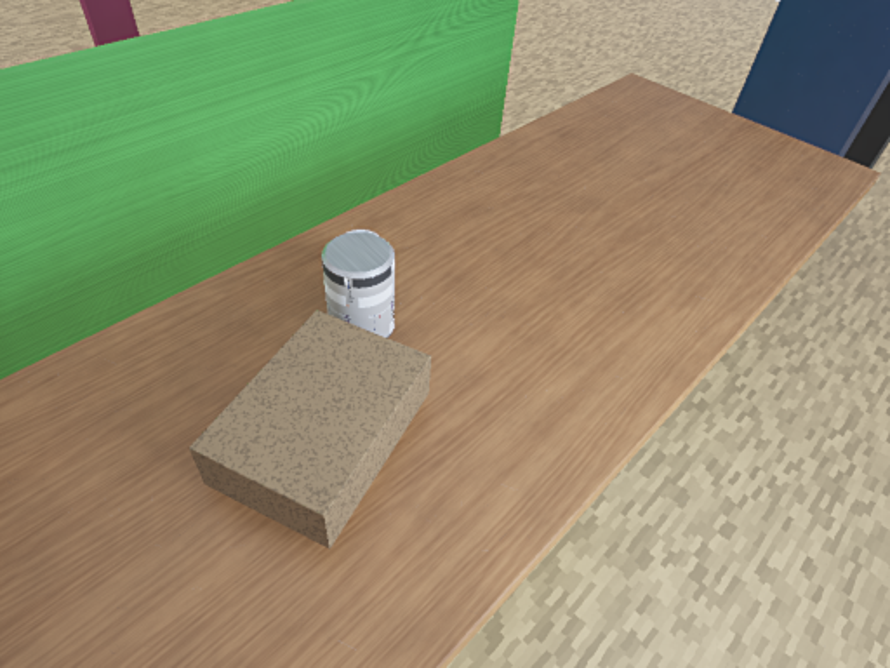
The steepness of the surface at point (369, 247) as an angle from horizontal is 0°.
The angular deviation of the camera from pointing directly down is 44°.
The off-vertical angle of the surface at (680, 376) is 89°.
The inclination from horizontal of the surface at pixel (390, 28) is 90°.
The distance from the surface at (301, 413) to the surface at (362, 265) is 16.1cm.
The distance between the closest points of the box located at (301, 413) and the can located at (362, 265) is 1.4cm.
